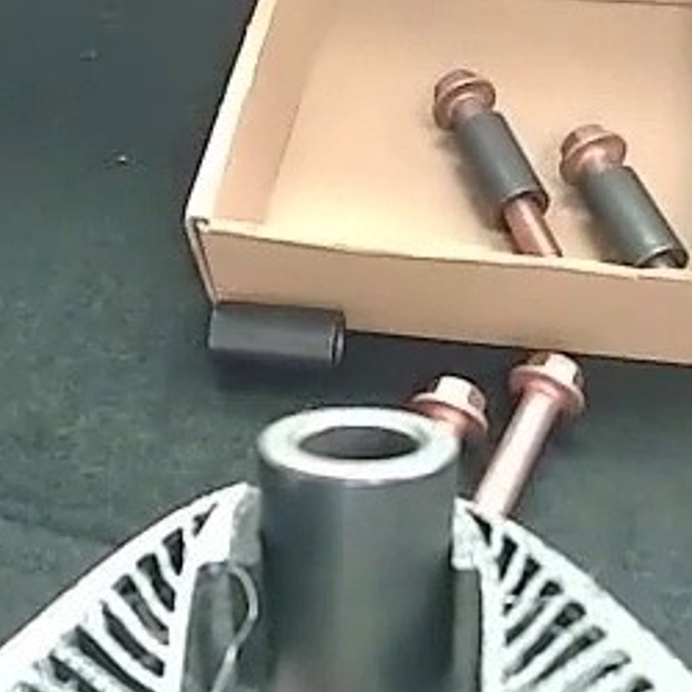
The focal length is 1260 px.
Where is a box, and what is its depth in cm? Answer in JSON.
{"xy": [391, 103], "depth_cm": 42.0}
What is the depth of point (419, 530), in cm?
12.2
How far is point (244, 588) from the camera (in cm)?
12.4
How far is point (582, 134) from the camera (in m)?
0.376
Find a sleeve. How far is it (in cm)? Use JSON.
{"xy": [355, 651], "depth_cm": 12.4}
